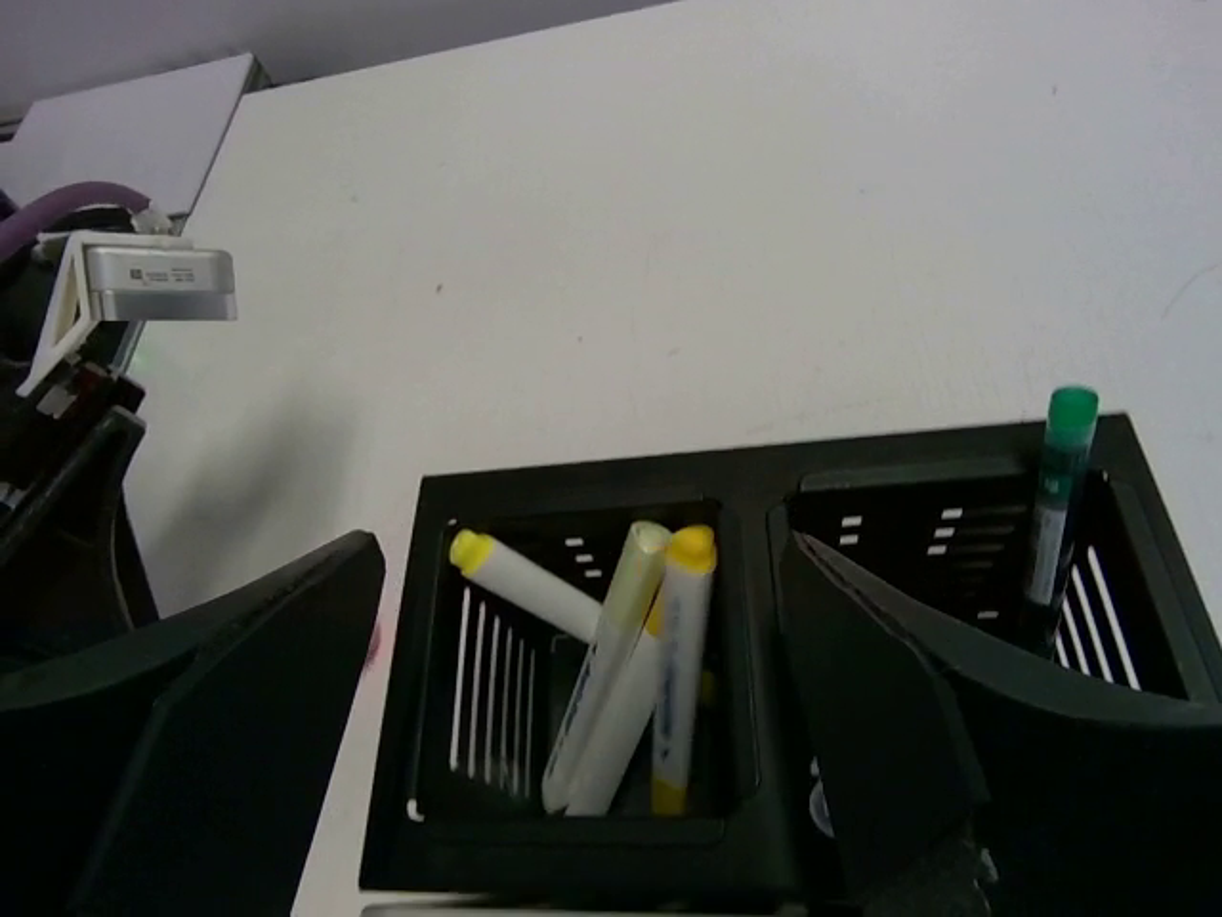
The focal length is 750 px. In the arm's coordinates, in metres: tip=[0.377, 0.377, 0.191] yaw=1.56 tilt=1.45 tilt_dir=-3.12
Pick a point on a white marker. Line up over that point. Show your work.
White marker: pixel (694, 553)
Spot straight below the gripper: (636, 669)
Error right in the picture ≈ 0.021 m
Error up in the picture ≈ 0.017 m
Picture right, in the arm's axes = (cos(yaw), sin(yaw)) = (cos(1.56), sin(1.56)) = (0.011, 1.000)
Picture up, in the arm's axes = (-sin(yaw), cos(yaw)) = (-1.000, 0.011)
Move = error right × picture right + error up × picture up = 0.021 × (0.011, 1.000) + 0.017 × (-1.000, 0.011) = (-0.017, 0.021) m
Goal = tip + move = (0.377, 0.377) + (-0.017, 0.021) = (0.360, 0.398) m
Distance to move = √((-0.017)² + 0.021²) = 0.027 m
Lined up before the move (within 0.02 m)? 0.027 ≥ 0.02, so no
